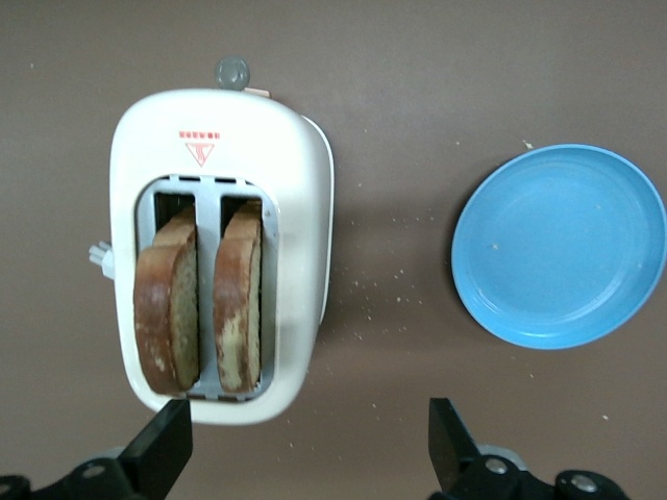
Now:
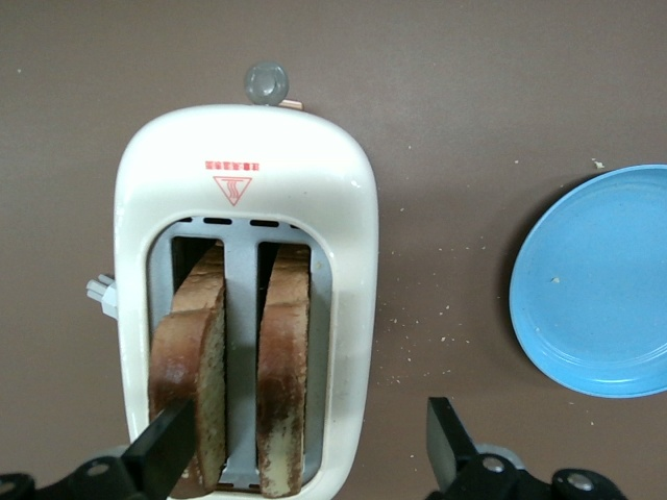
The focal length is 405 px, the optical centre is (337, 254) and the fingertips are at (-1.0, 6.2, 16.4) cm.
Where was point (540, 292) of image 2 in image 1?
[481, 257]
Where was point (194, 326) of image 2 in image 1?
[168, 254]
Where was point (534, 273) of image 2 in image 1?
[475, 240]
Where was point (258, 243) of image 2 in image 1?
[221, 196]
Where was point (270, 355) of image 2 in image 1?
[222, 270]
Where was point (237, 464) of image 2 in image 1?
[207, 378]
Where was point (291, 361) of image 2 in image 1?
[238, 275]
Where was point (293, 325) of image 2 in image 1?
[241, 250]
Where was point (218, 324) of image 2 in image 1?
[189, 259]
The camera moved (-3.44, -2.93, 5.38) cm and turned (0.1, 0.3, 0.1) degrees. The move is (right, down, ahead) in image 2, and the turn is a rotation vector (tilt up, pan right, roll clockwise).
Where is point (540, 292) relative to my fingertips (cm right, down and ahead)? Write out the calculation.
Same point in image 1: (481, 257)
Lens distortion: small
Without the rotation = (481, 257) rotated by (-0.1, -0.3, -0.1) degrees = (479, 257)
Disparity in x = 479 − 540 = -61 px
Pixels from centre = 479 − 337 = 142 px
Depth = (focal length × move right − pixels from centre × move ahead) / disparity = (405 × (-3.44) − 142 × 5.38) / (-61) = (-1393.2 − 763.96) / (-61) = -2157.16 / (-61) = 35.4 cm
Right of the camera ≈ 17.9 cm
Down from the camera ≈ 3.3 cm
Offset = (right, down, depth) − fingertips = (17.9, 3.3, 35.4) − (-1.0, 6.2, 16.4) = (18.9, -2.9, 19.0) cm
Between the fingers? no
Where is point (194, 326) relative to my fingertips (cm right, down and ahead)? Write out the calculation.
Same point in image 1: (168, 254)
Lens distortion: small
Without the rotation = (168, 254) rotated by (-0.1, -0.3, -0.1) degrees = (166, 255)
Disparity in y = 255 − 326 = -71 px
Pixels from centre = 255 − 254 = 1 px
Depth = (focal length × move down − pixels from centre × move ahead) / disparity = (405 × (-2.93) − 1 × 5.38) / (-71) = (-1186.65 − 5.38) / (-71) = -1192.03 / (-71) = 16.8 cm
Right of the camera = (x − centre x) × depth / focal length = (194 − 337) × 16.8 / 405 = -5.9 cm
Down from the camera = (y − centre y) × depth / focal length = (326 − 254) × 16.8 / 405 = 3.0 cm
Offset = (right, down, depth) − fingertips = (-5.9, 3.0, 16.8) − (-1.0, 6.2, 16.4) = (-4.9, -3.2, 0.4) cm
Between the fingers? no
